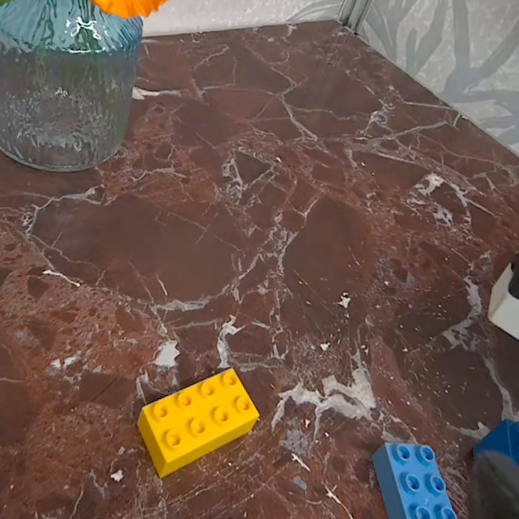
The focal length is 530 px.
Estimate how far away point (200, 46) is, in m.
0.678
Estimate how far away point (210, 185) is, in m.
0.486
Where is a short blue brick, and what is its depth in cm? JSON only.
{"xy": [418, 505], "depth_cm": 29.7}
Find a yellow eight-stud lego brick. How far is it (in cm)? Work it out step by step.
Pixel: (208, 413)
Edges: (146, 445), (247, 395)
Size in the image = √((247 − 146)² + (445 − 395)²) = 113 px
Actual size ≈ 6.5 cm
Depth = focal length × actual size ÷ size in the image = 530 × 6.5 ÷ 113 = 30.5 cm
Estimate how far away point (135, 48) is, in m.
0.431
